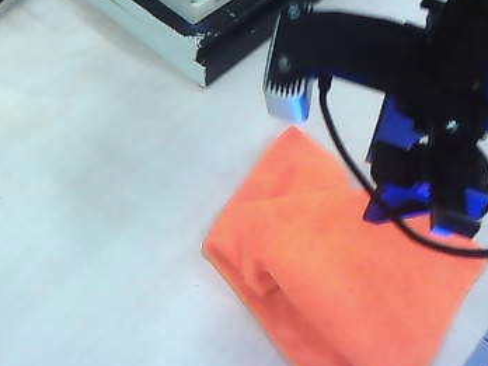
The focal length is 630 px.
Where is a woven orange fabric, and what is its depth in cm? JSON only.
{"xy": [358, 303], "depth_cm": 50.2}
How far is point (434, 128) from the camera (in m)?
0.322
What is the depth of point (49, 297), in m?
0.500
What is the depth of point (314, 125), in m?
0.611
